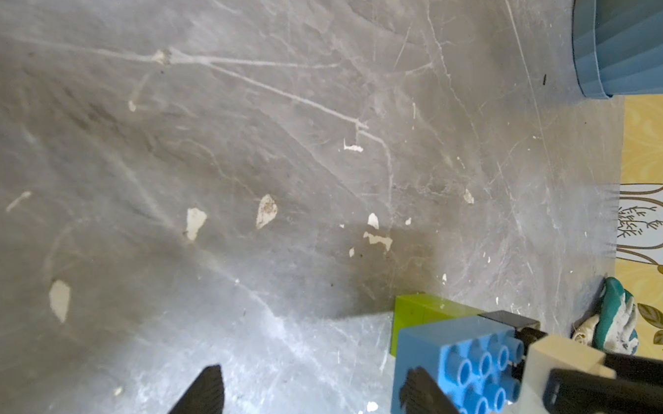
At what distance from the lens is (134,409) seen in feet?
0.346

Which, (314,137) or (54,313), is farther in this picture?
(314,137)

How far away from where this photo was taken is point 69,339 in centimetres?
9.3

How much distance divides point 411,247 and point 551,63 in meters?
0.278

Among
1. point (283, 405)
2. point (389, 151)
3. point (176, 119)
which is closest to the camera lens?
point (176, 119)

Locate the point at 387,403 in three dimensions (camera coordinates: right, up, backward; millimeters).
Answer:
(31, -104, -193)

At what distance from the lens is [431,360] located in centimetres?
12.6

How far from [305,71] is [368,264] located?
96 millimetres

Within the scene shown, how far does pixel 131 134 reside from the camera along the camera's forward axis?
3.96 inches

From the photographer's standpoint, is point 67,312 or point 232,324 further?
point 232,324

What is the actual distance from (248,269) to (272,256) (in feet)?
0.039

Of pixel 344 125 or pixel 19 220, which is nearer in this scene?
pixel 19 220

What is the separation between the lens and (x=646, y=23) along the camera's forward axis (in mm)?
351

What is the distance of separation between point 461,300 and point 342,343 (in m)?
0.115

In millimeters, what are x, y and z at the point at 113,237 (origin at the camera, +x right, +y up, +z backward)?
(-68, -9, -99)

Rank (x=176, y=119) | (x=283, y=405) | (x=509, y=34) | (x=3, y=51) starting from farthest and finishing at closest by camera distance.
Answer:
1. (x=509, y=34)
2. (x=283, y=405)
3. (x=176, y=119)
4. (x=3, y=51)

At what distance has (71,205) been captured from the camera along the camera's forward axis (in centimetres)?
9.1

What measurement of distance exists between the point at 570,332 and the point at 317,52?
1.494 ft

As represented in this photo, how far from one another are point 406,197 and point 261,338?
0.363 feet

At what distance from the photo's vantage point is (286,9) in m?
0.137

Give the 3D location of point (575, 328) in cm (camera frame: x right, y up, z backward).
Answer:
(30.1, -14.1, -43.8)

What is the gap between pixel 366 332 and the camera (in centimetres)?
17.9

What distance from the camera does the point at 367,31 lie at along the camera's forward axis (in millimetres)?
170
